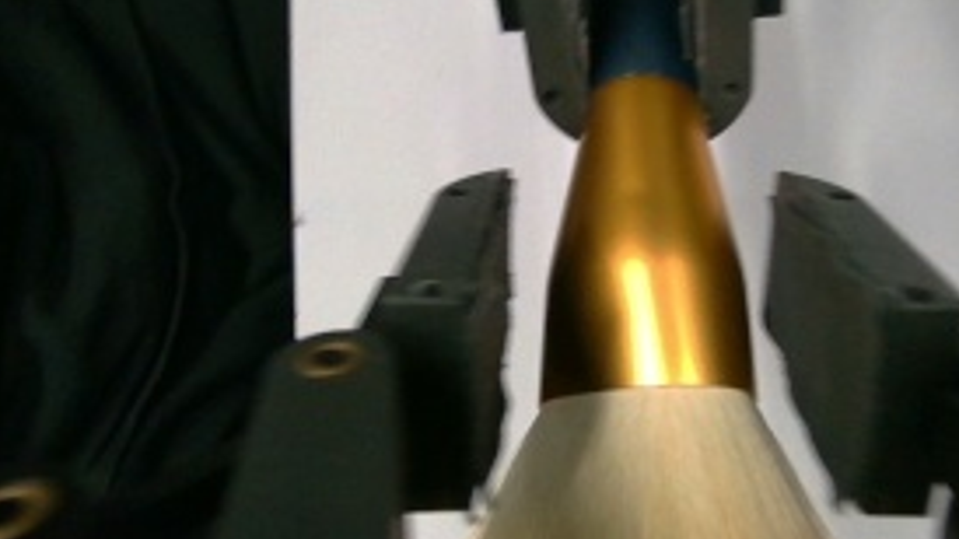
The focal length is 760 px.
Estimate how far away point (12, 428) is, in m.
0.25
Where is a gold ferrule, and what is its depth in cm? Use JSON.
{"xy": [645, 299], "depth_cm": 7.7}
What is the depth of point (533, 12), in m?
0.11
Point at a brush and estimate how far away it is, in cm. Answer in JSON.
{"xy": [652, 502], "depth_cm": 6.4}
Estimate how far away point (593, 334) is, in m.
0.08
